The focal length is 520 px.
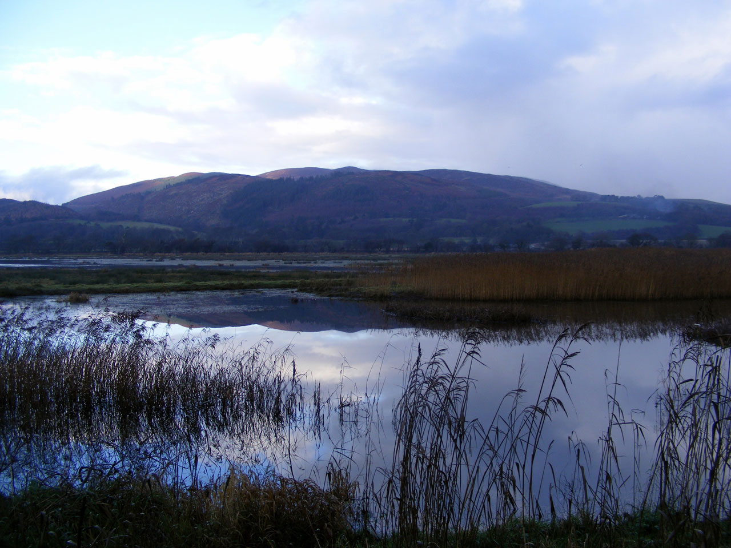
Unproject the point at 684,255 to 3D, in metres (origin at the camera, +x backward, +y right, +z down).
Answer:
(-24.12, 14.80, -0.86)

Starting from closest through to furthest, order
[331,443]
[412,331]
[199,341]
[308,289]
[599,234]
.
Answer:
[331,443] < [199,341] < [412,331] < [308,289] < [599,234]

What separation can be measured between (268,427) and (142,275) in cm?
2568

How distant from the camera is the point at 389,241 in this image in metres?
76.9

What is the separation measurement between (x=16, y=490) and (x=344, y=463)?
3118 millimetres

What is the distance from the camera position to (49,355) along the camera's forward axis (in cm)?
754

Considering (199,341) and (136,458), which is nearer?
(136,458)

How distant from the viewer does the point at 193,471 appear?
5.52 m

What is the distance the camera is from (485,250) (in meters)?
51.0

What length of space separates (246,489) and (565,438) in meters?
3.94

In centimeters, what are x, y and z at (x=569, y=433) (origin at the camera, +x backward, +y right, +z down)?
(-638, 250, 196)

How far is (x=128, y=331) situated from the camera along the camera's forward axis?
29.5ft

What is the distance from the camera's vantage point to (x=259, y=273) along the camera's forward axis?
33750 mm

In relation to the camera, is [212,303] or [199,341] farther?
[212,303]

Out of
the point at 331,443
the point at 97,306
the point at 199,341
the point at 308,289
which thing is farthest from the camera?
the point at 308,289

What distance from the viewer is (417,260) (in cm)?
2473

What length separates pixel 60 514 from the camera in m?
3.63

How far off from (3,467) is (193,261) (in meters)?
52.3

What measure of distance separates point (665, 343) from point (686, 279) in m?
9.15

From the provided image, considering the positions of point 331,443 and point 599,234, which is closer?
point 331,443

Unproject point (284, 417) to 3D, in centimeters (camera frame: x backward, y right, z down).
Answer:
(-741, -116, 205)

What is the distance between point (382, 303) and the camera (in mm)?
20438

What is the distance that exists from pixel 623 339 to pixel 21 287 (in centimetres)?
2427
